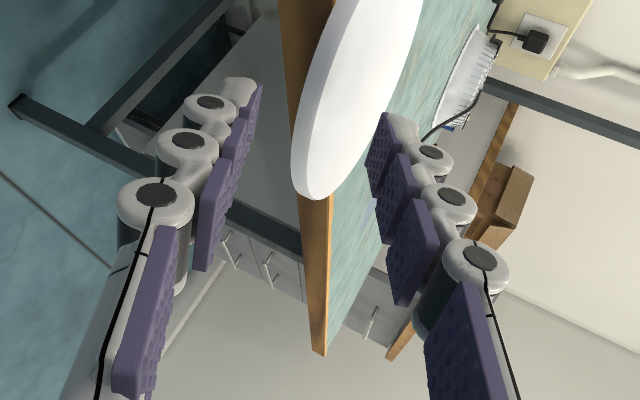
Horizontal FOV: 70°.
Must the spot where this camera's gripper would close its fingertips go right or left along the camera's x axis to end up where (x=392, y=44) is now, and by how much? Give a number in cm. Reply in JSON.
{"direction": "right", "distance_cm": 3.7}

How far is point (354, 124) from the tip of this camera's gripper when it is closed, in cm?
8.1

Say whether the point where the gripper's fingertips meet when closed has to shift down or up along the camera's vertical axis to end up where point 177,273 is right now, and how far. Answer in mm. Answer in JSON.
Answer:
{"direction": "down", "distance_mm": 32}

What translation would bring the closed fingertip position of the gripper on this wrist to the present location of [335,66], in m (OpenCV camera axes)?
(0.007, -0.032, 0.016)

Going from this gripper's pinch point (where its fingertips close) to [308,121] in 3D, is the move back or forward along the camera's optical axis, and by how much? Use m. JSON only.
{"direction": "forward", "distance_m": 0.023}

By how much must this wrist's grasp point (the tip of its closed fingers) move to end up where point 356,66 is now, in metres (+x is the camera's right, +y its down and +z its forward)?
(0.016, -0.039, 0.038)

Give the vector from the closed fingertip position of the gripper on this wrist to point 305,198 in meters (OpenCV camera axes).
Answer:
(-0.008, 0.015, 0.153)

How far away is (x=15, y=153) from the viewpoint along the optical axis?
95.5 centimetres

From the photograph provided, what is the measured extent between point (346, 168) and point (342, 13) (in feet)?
0.35

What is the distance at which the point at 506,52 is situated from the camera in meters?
0.95

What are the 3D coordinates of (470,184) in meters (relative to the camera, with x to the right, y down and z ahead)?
(0.341, -0.035, 1.034)

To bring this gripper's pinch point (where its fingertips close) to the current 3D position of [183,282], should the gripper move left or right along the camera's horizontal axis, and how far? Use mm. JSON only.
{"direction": "left", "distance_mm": 29}

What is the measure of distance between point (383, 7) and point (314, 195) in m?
0.09

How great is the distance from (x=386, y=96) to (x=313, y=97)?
0.11 meters

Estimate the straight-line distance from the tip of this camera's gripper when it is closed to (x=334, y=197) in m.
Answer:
0.15

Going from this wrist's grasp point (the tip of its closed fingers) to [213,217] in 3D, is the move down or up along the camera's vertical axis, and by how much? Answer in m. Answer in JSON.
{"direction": "down", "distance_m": 0.020}

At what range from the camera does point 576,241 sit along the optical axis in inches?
57.55

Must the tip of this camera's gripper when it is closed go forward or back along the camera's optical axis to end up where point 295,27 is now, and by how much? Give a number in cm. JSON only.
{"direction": "forward", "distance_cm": 3.0}

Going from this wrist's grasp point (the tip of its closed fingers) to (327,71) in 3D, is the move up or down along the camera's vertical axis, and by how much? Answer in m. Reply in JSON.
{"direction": "up", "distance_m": 0.030}

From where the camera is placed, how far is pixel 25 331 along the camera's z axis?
1211mm
